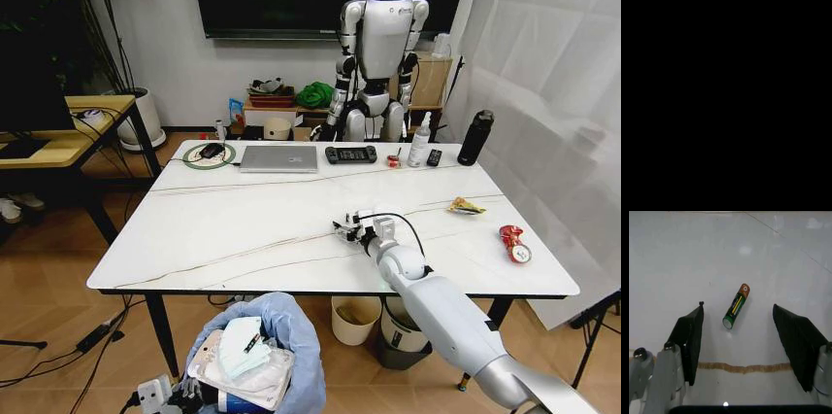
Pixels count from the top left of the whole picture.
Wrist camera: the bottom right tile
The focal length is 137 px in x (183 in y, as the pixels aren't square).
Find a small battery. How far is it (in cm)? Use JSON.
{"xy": [735, 311], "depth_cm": 11.7}
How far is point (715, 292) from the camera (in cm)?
13.8
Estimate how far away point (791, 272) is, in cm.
15.2
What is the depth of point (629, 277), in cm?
16.0
